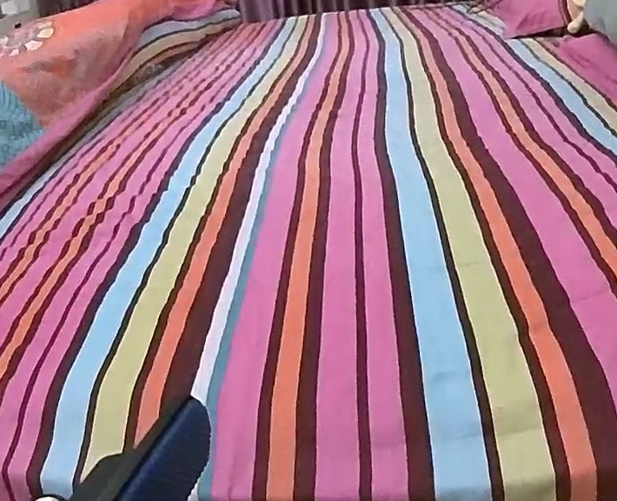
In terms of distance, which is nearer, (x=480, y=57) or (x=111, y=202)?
(x=111, y=202)

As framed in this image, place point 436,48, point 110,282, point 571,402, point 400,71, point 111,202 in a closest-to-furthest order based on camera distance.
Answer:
point 571,402 → point 110,282 → point 111,202 → point 400,71 → point 436,48

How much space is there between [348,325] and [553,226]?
0.21 m

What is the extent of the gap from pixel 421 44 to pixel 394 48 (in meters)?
0.06

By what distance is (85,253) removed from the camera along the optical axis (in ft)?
1.79

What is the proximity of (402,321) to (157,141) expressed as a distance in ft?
1.78

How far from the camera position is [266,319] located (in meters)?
0.40

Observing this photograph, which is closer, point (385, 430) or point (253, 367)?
point (385, 430)

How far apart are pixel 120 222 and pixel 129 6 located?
0.73 m

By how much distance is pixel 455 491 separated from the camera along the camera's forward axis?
0.868 feet

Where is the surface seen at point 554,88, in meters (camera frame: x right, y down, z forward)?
(0.372, -0.255, 0.733)

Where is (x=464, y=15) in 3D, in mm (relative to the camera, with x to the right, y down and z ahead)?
(407, -656, 1328)

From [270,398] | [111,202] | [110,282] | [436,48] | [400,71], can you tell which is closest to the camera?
[270,398]

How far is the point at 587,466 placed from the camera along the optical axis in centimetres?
25.1

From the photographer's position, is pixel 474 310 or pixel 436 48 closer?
pixel 474 310

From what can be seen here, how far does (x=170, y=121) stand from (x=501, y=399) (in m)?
0.71

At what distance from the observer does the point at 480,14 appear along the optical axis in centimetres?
132.6

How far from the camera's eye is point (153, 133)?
0.81 meters

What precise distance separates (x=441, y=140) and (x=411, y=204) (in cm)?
15.8

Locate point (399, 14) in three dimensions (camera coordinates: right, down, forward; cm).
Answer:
(24.5, -70.1, 145.7)

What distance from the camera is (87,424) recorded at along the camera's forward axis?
0.35 m

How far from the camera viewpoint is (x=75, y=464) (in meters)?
0.33

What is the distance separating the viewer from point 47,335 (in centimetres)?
43.3
